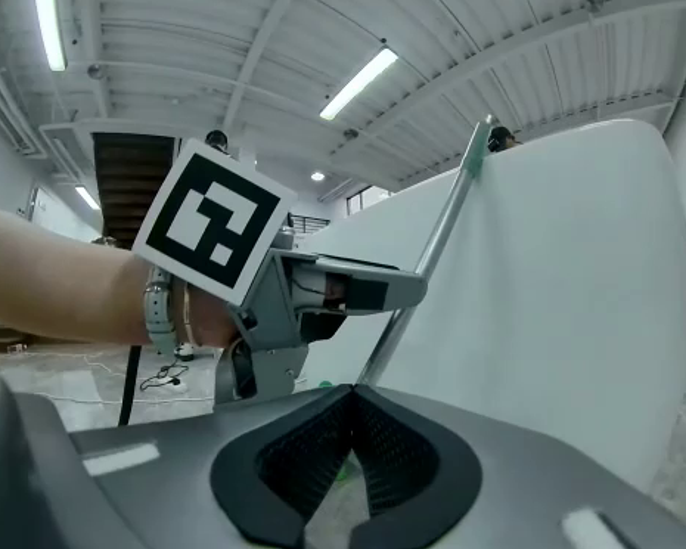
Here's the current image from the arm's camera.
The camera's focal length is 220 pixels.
**Question:** From this vantage point, how far off is the point at (515,129)? A rough figure will do.
**Answer:** 2.7 m or so.

**Question:** Give me the range from the camera to the point at (204,220). A rough figure will do.
**Answer:** It's about 0.1 m away.

**Question:** The point at (281,269) nearer to the lens than the point at (229,105)?
**Answer:** Yes

**Question:** As seen in the photo, which lies farther from the camera: the point at (396,282) or the point at (371,152)?
**Answer:** It's the point at (371,152).

**Question:** How far away from the viewer does the point at (518,127) sit? A rough figure will do.
**Answer:** 2.7 m or so.

**Question:** In three-dimensional space, how far apart are the point at (518,127) and the point at (281,269)? A rough figure will do.
**Answer:** Looks like 4.5 m.

